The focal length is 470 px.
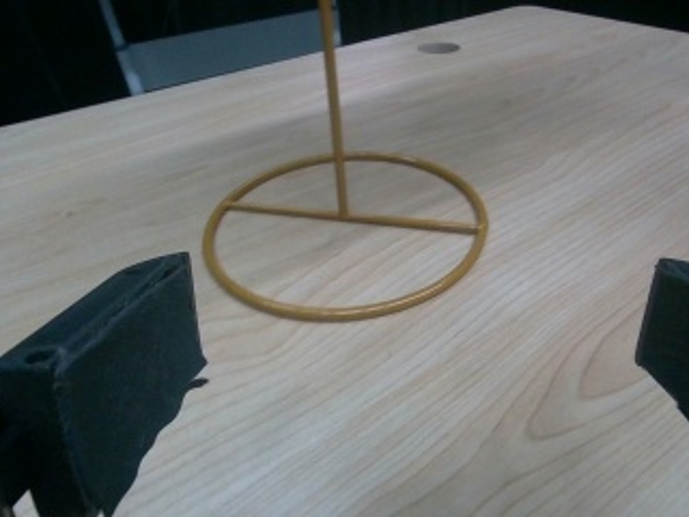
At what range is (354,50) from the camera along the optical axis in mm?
551

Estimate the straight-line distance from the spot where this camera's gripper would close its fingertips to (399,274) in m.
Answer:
0.120

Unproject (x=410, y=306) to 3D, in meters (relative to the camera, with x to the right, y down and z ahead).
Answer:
(0.031, 0.022, 0.214)

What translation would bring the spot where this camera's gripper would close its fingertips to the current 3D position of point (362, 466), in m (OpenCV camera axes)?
(-0.011, 0.063, 0.045)

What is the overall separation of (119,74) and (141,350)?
5.700 ft

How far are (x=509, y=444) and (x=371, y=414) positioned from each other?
1.96 inches

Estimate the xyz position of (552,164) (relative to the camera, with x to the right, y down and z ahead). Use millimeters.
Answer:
(140, -63, 306)

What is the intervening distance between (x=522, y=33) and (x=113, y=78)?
141.1 centimetres

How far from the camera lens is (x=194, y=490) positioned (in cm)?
15.8

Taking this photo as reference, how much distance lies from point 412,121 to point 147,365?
1.113ft

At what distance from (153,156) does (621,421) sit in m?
0.347

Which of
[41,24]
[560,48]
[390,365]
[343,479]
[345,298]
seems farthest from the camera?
[41,24]

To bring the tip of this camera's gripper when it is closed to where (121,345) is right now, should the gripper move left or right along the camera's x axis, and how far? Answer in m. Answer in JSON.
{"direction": "left", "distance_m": 0.049}

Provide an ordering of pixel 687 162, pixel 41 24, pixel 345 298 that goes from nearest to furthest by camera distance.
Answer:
pixel 345 298 → pixel 687 162 → pixel 41 24

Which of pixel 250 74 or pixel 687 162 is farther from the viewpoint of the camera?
pixel 250 74

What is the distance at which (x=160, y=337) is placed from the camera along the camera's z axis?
0.079 m

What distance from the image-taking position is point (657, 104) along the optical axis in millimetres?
373

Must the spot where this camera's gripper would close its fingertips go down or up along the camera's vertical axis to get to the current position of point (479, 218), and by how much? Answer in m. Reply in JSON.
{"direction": "up", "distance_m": 0.030}

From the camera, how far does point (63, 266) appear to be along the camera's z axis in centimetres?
26.3

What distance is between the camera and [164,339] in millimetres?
81

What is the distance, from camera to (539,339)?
0.193m

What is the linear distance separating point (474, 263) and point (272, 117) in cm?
24.9

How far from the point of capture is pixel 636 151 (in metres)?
0.311

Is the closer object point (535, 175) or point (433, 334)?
point (433, 334)

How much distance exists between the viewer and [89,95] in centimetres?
154.2

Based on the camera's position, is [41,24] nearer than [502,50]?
No

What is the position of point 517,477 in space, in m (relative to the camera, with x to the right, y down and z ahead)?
(0.057, 0.072, 0.149)
